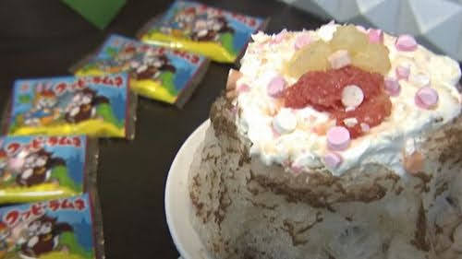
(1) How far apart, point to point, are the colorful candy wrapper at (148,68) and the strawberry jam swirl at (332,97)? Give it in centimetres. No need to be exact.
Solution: My estimate is 22 centimetres.
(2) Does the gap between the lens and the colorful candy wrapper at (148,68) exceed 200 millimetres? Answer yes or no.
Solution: yes
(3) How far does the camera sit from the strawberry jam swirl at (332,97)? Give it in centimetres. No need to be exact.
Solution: Estimated at 41 centimetres.
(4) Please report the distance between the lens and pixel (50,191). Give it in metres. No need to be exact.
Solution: Around 0.53 metres.
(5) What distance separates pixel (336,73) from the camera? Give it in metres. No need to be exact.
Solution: The depth is 0.42 metres.
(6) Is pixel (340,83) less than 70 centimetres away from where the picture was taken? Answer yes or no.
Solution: yes
